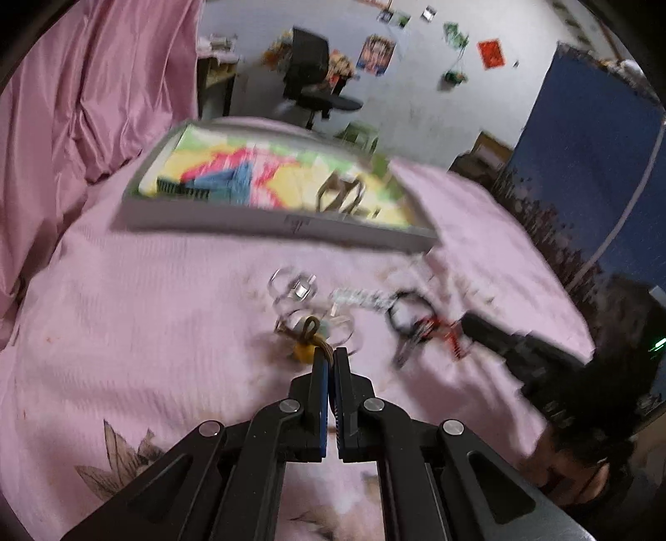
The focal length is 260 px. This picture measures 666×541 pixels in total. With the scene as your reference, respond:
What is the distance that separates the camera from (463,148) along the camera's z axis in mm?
2153

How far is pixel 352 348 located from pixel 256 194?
199mm

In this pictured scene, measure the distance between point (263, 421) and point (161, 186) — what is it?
0.836 ft

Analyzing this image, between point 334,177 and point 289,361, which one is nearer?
point 289,361

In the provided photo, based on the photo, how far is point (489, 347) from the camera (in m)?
0.144

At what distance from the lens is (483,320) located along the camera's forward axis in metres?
0.155

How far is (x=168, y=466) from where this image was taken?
0.153ft

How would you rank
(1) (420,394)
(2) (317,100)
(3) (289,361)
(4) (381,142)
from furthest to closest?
(4) (381,142), (2) (317,100), (1) (420,394), (3) (289,361)

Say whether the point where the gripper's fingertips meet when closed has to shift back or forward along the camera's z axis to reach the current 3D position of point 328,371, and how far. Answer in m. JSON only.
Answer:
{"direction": "back", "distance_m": 0.026}

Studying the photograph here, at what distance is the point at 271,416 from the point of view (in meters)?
0.072

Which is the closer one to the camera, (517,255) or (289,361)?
(289,361)

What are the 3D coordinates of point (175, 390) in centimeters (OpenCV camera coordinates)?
(-7.5, 4.9, 10.2)

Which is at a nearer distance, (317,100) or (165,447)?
(165,447)

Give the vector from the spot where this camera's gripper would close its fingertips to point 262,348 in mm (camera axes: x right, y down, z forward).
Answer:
(-39, 0, 16)

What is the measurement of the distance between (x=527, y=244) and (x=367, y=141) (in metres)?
1.638

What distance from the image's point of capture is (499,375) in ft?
0.662

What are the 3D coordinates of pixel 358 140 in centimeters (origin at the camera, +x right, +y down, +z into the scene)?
(23.4, -119.4, 179.2)

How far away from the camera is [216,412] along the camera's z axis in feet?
0.335

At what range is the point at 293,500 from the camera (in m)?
0.090

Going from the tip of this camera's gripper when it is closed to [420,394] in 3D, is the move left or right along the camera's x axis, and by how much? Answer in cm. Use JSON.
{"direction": "right", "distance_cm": 6.9}

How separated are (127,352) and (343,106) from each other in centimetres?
172.8

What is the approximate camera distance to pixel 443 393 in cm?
17.9

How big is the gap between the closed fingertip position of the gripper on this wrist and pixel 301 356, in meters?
0.018

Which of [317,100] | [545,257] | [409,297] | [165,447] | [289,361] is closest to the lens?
[165,447]

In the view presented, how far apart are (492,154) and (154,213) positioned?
6.009 feet

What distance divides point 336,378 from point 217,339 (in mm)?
84

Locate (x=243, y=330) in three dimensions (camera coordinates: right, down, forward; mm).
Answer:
(-53, 25, 153)
